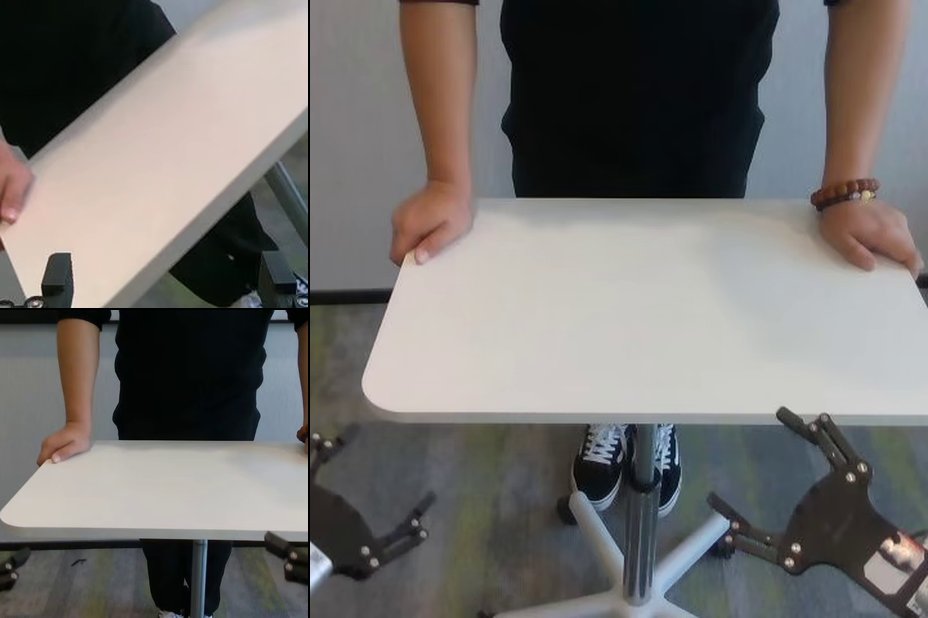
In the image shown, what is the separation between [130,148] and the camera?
50.0 centimetres

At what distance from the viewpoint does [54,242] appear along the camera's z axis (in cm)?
42.3

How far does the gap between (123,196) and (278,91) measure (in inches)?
6.39

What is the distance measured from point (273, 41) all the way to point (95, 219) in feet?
0.873

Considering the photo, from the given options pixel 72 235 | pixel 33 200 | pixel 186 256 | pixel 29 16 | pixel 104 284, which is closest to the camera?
pixel 104 284

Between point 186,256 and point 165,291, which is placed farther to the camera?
point 165,291

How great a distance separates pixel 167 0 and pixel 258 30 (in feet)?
3.371

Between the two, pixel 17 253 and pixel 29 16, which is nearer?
pixel 17 253

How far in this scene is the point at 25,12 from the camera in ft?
2.260

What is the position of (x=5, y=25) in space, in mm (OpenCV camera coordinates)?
(-222, -191, 692)

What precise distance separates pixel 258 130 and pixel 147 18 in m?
0.526

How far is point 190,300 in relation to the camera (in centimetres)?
139.3

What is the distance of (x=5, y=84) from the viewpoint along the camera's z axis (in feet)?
2.498

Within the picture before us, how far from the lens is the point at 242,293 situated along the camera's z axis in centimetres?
116.3

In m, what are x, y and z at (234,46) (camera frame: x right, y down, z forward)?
(0.094, -0.128, 0.561)

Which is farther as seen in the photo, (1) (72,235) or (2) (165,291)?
(2) (165,291)

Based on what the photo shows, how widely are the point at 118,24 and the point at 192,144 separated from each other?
0.423m

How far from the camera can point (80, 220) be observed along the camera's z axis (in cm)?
43.1

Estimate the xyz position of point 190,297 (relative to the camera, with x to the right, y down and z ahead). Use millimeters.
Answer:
(107, 423, 1401)

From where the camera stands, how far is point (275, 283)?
16.3 centimetres

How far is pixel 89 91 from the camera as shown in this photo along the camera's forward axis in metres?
0.806

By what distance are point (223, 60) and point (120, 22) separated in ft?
0.956

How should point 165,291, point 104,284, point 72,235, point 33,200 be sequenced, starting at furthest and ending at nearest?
point 165,291
point 33,200
point 72,235
point 104,284
